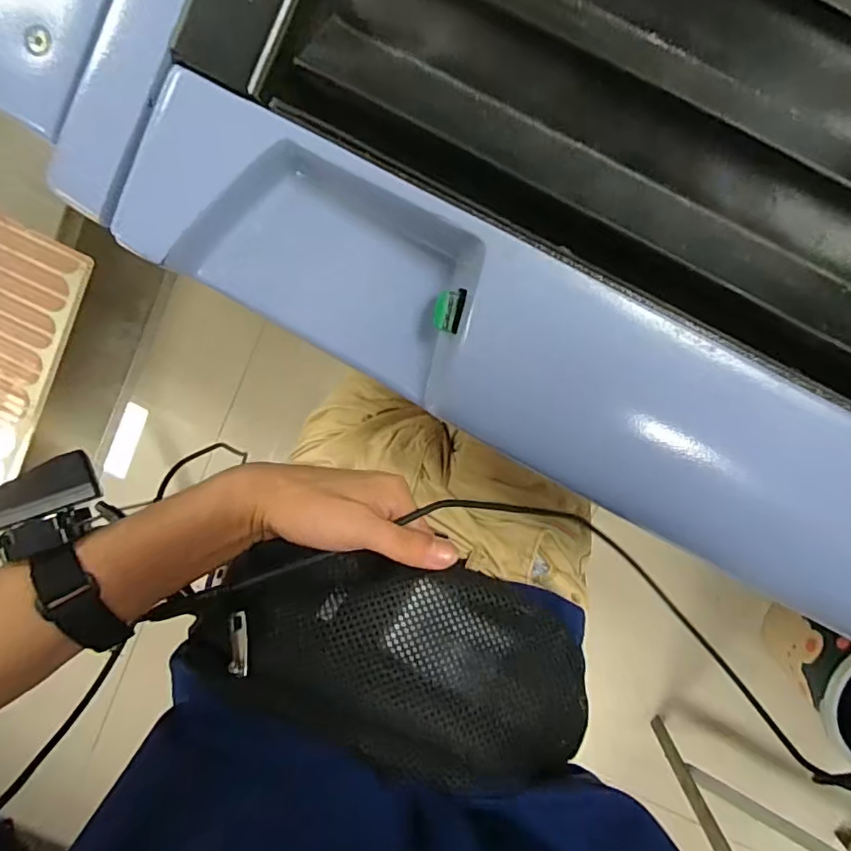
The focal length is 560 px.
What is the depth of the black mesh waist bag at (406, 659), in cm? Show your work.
Edges: (199, 612), (587, 724)
Actual span ≈ 24.4 cm
Span in the image = sqrt((587 - 199)^2 + (724 - 612)^2) = 404 px
Distance from the camera = focal length * actual span / span in the image = 560 * 24.4 / 404 = 33.8 cm
